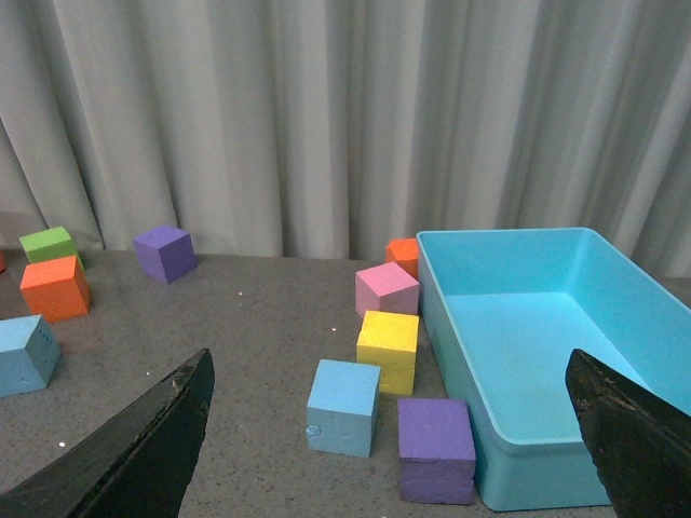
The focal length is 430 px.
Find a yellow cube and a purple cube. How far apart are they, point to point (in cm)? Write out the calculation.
Yellow cube: at (387, 340), depth ~ 44.3 cm
Purple cube: at (164, 248), depth ~ 63.0 cm
Gap across the image ~ 32.5 cm
Depth gap = 63.0 - 44.3 = 18.7 cm
Total distance = sqrt(gap across the image**2 + depth gap**2) = sqrt(32.5**2 + 18.7**2) = 37.5 cm
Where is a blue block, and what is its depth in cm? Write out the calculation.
Location: (341, 405)
Edge pixels: (335, 452), (348, 362)
Size in the image = sqrt((348 - 335)**2 + (452 - 362)**2) = 91 px
Real size ~ 8.2 cm
Depth = focal length * real size / size in the image = 430 * 8.2 / 91 = 38.7 cm
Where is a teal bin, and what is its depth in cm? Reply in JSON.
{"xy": [514, 299], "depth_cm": 60.7}
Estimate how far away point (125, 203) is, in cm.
67.9
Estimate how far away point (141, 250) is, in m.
0.65
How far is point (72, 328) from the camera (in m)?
0.56
